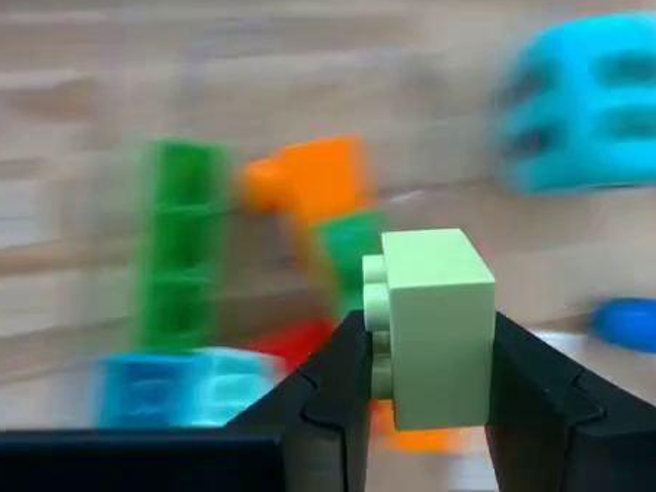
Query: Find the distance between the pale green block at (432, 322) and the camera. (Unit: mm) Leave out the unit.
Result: 84
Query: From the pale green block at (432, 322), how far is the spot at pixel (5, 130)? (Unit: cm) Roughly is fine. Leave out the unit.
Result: 26
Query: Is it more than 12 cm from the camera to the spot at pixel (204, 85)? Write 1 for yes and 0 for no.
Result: 1
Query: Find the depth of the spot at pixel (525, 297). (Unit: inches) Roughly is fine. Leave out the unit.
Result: 11
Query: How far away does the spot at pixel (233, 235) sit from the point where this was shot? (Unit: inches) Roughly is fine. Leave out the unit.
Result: 10
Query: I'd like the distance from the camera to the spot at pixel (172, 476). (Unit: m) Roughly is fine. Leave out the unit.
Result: 0.04
